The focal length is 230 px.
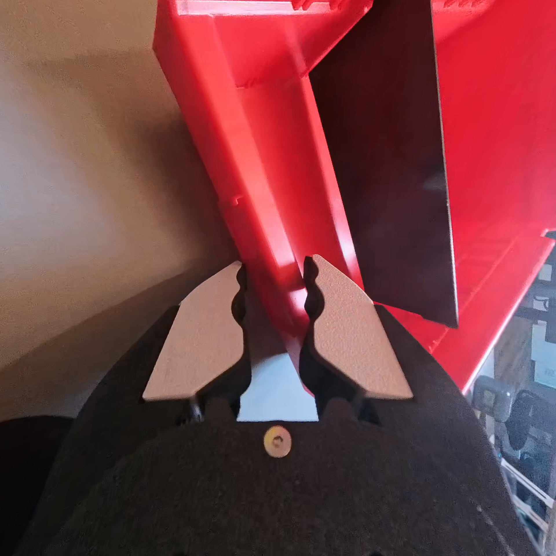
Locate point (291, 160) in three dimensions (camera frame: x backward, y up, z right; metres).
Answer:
(-0.158, 0.080, 0.009)

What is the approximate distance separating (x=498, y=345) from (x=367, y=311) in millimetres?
4274

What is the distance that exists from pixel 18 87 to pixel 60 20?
34 mm

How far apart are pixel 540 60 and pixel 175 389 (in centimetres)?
35.7

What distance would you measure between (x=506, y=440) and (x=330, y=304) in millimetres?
4414

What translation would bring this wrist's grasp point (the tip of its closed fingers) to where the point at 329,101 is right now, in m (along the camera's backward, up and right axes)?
(-0.011, 0.109, 0.035)

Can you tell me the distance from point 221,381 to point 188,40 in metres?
0.112

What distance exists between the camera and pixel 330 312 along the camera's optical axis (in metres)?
0.090

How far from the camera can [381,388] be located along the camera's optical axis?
0.064m

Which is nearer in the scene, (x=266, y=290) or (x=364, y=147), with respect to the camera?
(x=266, y=290)

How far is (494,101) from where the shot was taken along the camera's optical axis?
0.228 m

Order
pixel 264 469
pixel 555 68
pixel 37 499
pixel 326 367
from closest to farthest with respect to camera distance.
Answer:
pixel 264 469, pixel 326 367, pixel 37 499, pixel 555 68

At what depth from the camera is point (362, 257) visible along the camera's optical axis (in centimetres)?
19.8

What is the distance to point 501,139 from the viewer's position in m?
0.238

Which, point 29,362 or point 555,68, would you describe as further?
point 555,68

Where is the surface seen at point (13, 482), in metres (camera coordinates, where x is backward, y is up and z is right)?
(-0.095, -0.083, -0.108)

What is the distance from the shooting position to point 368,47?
126 millimetres

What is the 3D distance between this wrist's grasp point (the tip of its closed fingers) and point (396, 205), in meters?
0.093

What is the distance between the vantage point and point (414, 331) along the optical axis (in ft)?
0.612

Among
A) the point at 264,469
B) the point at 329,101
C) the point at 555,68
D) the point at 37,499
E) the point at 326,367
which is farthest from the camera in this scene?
the point at 555,68

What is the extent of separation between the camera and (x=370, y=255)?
19.2cm

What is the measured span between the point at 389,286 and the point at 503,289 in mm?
98

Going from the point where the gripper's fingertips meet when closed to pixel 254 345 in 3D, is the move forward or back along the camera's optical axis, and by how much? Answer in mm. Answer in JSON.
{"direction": "forward", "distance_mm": 29}

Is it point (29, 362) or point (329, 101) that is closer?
point (29, 362)

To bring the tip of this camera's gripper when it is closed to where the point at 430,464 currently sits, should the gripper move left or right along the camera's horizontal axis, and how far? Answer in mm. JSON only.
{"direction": "right", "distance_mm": 31}

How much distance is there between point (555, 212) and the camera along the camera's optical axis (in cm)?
23.7

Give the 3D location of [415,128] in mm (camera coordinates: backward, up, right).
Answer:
(-131, 84, 78)
